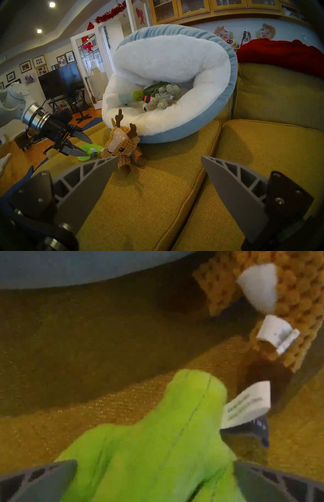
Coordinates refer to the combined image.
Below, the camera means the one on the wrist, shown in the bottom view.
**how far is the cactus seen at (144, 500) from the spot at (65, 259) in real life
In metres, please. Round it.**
roughly 0.10 m

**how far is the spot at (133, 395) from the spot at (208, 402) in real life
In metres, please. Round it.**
roughly 0.05 m

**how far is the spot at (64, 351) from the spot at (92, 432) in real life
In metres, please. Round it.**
roughly 0.07 m

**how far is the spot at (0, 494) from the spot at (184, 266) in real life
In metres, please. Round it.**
roughly 0.18 m

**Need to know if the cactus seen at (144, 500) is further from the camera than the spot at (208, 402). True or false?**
false

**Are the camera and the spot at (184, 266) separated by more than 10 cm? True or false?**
true

